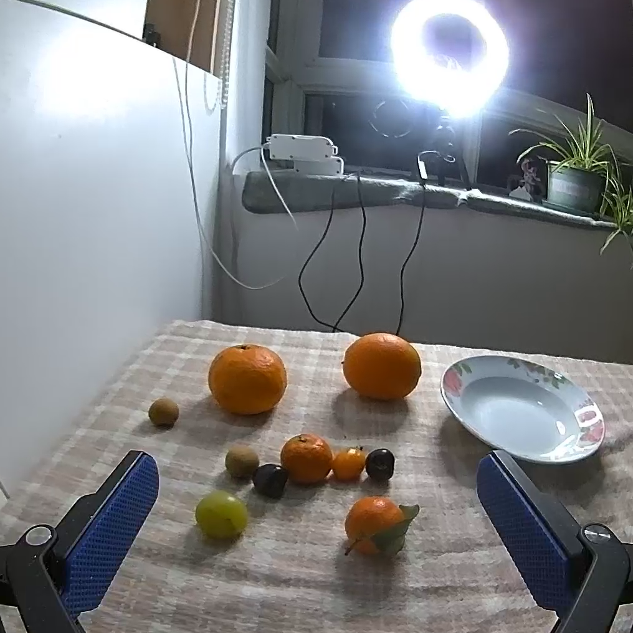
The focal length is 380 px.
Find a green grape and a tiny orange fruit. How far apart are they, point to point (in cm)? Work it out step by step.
Green grape: pixel (223, 517), depth ~ 21.8 cm
Tiny orange fruit: pixel (306, 455), depth ~ 27.1 cm
Difference across the image ~ 5.8 cm
Depth difference = 27.1 - 21.8 = 5.3 cm
Straight-line distance = sqrt(difference across the image**2 + depth difference**2) = sqrt(5.8**2 + 5.3**2) = 7.9 cm
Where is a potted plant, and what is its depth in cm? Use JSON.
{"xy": [579, 177], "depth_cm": 64.7}
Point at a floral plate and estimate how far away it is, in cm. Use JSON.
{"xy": [528, 410], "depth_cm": 35.9}
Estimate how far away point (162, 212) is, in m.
0.496
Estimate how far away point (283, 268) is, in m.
0.751
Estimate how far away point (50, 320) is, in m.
0.293
